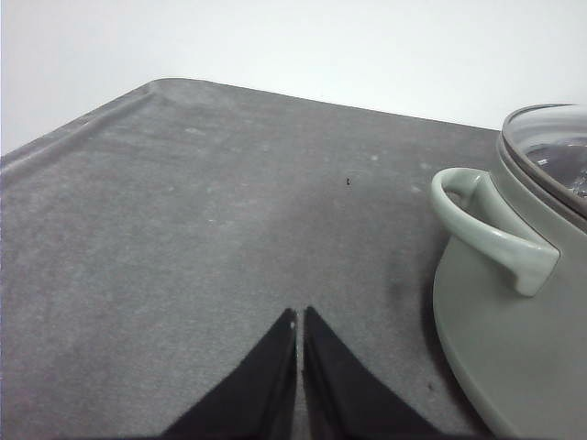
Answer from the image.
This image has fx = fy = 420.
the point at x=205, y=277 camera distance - 31.3 centimeters
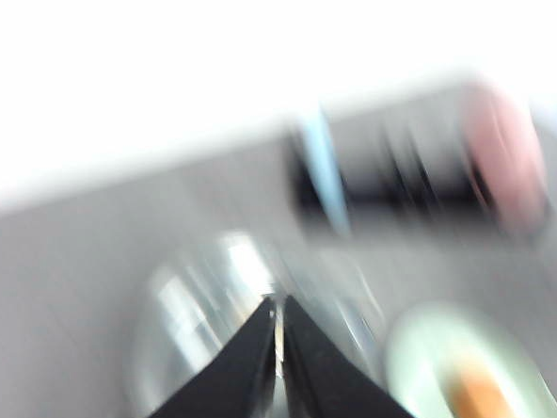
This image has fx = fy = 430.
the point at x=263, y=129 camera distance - 93.8 centimeters
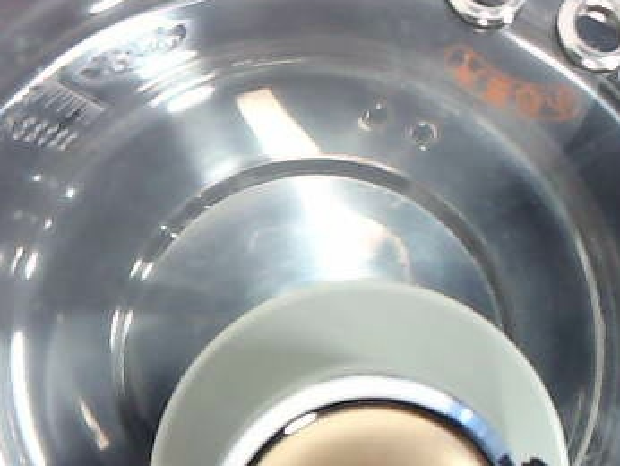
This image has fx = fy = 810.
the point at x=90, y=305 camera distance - 26.0 centimeters
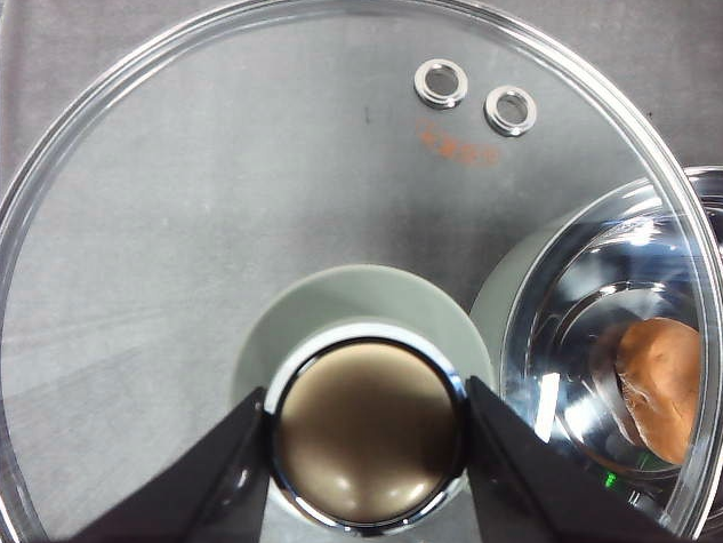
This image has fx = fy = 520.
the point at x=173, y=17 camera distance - 47.8 centimeters
